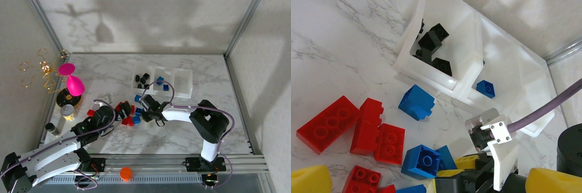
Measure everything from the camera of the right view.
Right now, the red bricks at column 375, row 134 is 142 millimetres from the gripper tips.
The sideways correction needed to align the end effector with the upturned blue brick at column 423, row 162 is 7 millimetres to the left.
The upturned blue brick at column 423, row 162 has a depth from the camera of 238 millimetres.
